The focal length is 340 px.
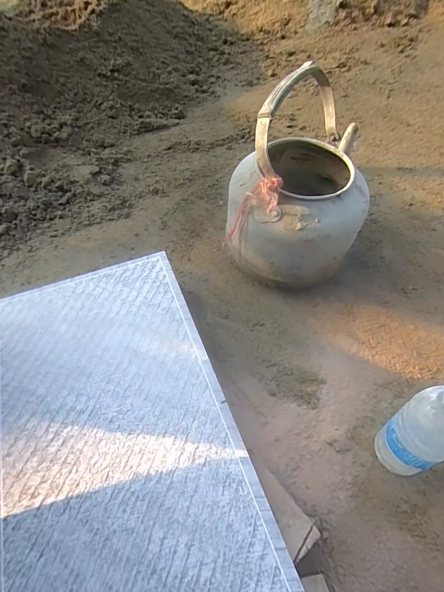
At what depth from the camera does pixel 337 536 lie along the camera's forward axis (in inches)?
17.01

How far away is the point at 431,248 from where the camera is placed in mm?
686

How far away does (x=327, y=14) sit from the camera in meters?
1.247

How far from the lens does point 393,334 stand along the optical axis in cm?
58.4

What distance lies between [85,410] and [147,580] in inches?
8.10

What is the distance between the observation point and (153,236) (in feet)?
2.401

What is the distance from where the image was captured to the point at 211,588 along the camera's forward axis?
0.351 m

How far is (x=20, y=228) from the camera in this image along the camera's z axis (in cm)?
73.2

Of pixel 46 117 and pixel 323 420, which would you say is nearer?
pixel 323 420

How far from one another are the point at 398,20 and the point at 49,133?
1.275 meters

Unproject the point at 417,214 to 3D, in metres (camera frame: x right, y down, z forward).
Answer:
(0.418, -0.174, 0.738)

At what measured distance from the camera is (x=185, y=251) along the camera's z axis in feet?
2.315

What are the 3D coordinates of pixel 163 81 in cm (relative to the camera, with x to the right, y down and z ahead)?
(-16.4, -59.9, 96.3)

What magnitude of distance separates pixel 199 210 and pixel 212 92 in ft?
1.601

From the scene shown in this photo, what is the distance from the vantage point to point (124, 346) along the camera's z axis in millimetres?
517

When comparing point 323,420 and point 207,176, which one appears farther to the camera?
point 207,176

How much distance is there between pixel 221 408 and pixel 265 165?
331 mm

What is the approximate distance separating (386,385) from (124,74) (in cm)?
98.9

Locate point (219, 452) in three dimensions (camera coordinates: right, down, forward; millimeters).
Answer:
(-3, 193, 427)

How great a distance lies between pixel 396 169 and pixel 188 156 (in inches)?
19.86

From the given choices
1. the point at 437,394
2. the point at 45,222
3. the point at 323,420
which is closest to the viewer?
the point at 437,394

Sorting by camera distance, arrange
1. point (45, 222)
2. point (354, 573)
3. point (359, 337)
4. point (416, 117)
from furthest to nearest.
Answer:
point (416, 117) > point (45, 222) > point (359, 337) > point (354, 573)

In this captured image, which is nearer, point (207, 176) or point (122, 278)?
point (122, 278)
